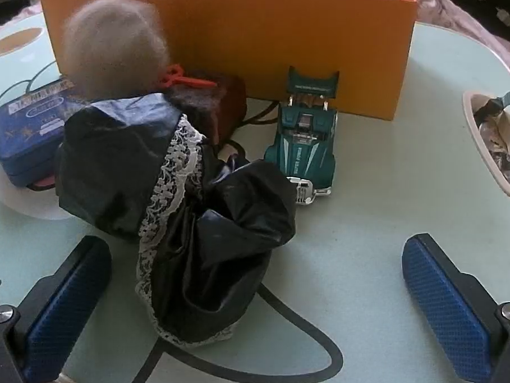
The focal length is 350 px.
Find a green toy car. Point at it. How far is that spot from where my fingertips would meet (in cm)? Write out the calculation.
Where the fingertips would meet: at (258, 235), depth ≈ 12.9 cm
Green toy car: at (301, 149), depth ≈ 13.4 cm
Ahead = object depth - fingertip depth = 13.4 - 12.9 = 0.5 cm
Right of the fingertips ≈ 1.7 cm
Down from the fingertips ≈ -3.3 cm
Total distance = √(ahead² + right² + down²) = √(0.5² + 1.7² + (-3.3)²) = 3.7 cm
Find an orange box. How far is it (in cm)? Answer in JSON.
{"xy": [251, 14], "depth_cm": 16.4}
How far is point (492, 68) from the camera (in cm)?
24.3
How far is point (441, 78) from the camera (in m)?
0.224
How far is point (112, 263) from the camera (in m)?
0.113
